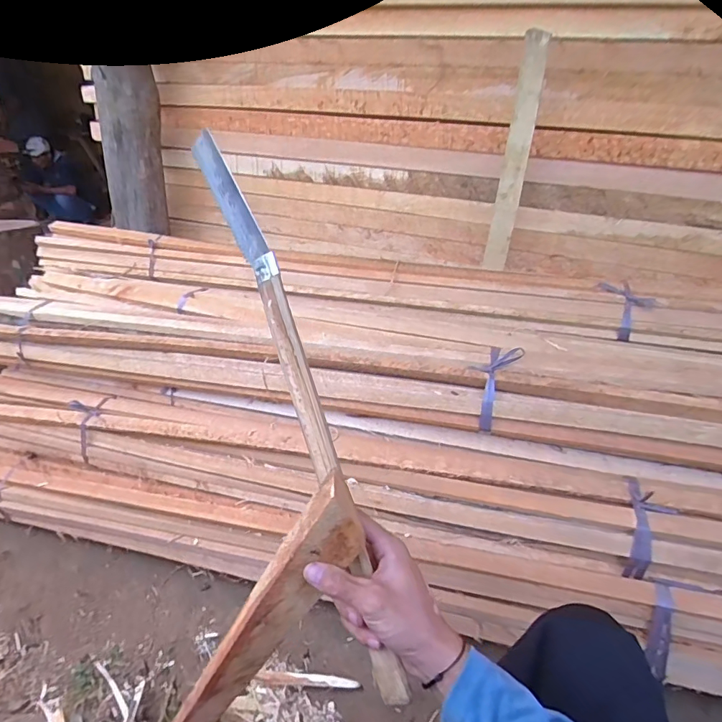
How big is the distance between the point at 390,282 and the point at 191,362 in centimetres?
45.8

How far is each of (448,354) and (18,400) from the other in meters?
0.967

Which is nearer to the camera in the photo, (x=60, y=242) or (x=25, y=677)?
(x=25, y=677)

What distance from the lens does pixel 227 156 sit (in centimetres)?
129.7

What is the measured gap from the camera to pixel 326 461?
0.415 metres

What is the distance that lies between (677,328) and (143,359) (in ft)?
3.503

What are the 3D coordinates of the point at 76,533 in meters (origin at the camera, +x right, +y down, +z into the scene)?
(-0.591, 0.359, 0.925)

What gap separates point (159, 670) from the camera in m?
0.851

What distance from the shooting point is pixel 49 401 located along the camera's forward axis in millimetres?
990

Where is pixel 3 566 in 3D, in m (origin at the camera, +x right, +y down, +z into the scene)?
(-0.791, 0.455, 0.985)

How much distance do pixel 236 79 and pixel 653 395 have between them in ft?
4.119

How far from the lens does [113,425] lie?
92.5 centimetres

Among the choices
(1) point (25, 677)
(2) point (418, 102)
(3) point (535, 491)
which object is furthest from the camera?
(2) point (418, 102)

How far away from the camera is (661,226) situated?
94.0 centimetres

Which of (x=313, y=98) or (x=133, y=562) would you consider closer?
(x=133, y=562)

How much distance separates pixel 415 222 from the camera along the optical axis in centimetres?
117.2

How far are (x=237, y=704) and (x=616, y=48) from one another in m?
1.438

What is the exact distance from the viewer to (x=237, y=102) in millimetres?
1241

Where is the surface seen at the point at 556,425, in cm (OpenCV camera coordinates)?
(31.9, 10.5, 72.7)

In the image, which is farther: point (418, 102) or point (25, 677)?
point (418, 102)

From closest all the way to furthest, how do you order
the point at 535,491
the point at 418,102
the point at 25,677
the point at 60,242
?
the point at 535,491 → the point at 25,677 → the point at 418,102 → the point at 60,242

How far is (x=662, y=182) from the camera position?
0.917 metres

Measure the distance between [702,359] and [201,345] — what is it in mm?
939
